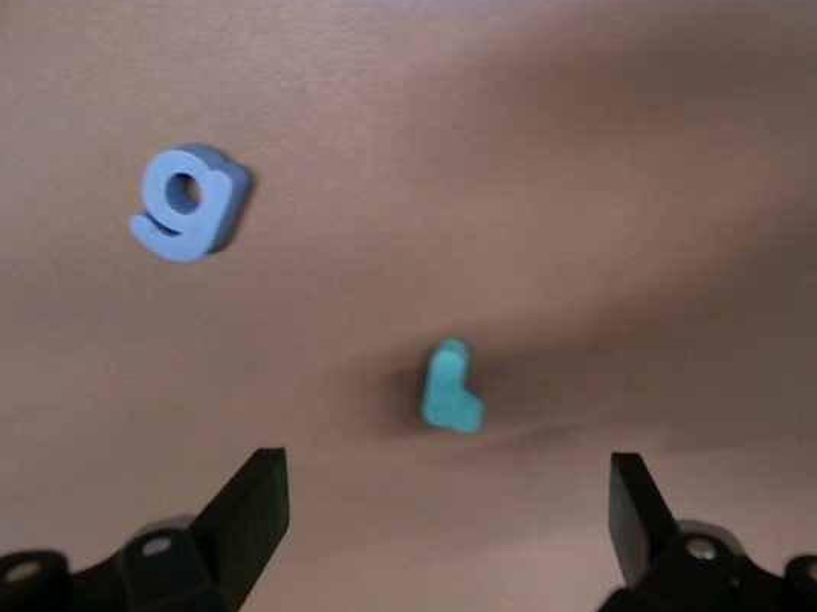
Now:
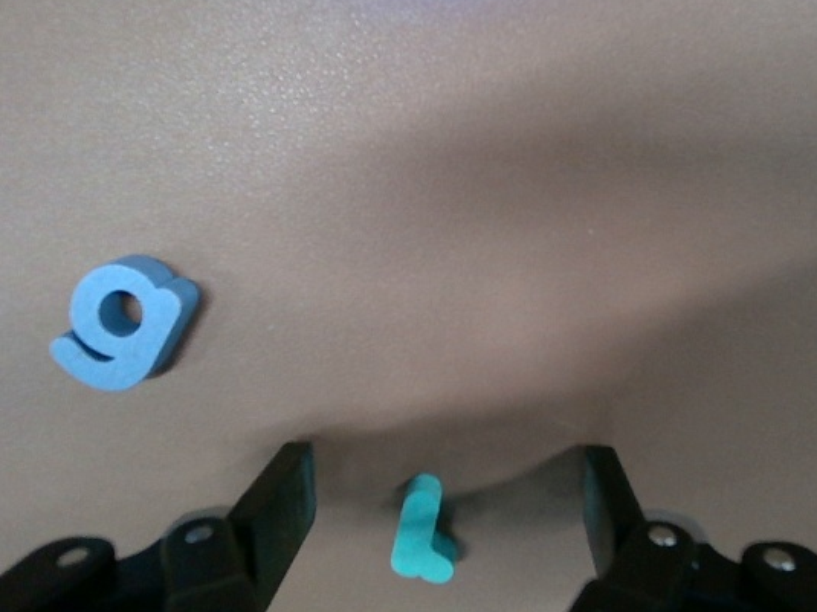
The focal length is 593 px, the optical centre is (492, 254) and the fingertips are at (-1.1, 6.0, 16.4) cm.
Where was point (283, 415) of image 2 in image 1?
[328, 289]
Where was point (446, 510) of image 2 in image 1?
[473, 376]
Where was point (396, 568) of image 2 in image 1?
[427, 417]
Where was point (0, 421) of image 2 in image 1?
[98, 289]
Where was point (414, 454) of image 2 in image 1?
[442, 326]
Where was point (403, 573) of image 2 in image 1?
[434, 422]
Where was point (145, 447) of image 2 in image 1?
[213, 314]
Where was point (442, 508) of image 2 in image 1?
[469, 371]
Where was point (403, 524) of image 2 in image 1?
[431, 379]
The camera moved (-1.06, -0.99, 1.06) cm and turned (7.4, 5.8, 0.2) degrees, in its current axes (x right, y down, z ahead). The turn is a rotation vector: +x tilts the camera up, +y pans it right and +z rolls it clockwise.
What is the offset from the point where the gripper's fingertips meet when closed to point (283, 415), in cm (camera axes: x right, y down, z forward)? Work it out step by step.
In image 1: (328, 289)
Lens distortion: small
With the camera's turn undone = (328, 289) rotated by (-7.4, -5.8, -0.2) degrees = (258, 370)
Shift in y = 370 - 415 = -45 px
Pixels from centre = 370 - 254 = 116 px
Depth = (focal length * move down - pixels from centre * move ahead) / shift = (593 * (-0.99) - 116 * 1.06) / (-45) = (-587.07 - 122.96) / (-45) = -710.03 / (-45) = 15.8 cm
Right of the camera = (x - centre x) * depth / focal length = (283 - 492) * 15.8 / 593 = -5.6 cm
Down from the camera = (y - centre y) * depth / focal length = (415 - 254) * 15.8 / 593 = 4.3 cm
Offset = (right, down, depth) - fingertips = (-5.6, 4.3, 15.8) - (-1.1, 6.0, 16.4) = (-4.5, -1.7, -0.6) cm
Is that point where the fingertips would close? maybe
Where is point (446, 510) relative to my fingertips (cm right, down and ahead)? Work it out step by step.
In image 1: (473, 376)
Lens distortion: small
With the camera's turn undone = (473, 376) rotated by (-7.4, -5.8, -0.2) degrees = (411, 460)
Shift in y = 460 - 510 = -50 px
Pixels from centre = 460 - 254 = 206 px
Depth = (focal length * move down - pixels from centre * move ahead) / shift = (593 * (-0.99) - 206 * 1.06) / (-50) = (-587.07 - 218.36) / (-50) = -805.43 / (-50) = 16.1 cm
Right of the camera = (x - centre x) * depth / focal length = (446 - 492) * 16.1 / 593 = -1.2 cm
Down from the camera = (y - centre y) * depth / focal length = (510 - 254) * 16.1 / 593 = 7.0 cm
Offset = (right, down, depth) - fingertips = (-1.2, 7.0, 16.1) - (-1.1, 6.0, 16.4) = (-0.1, 1.0, -0.3) cm
Is that point where the fingertips would close? yes
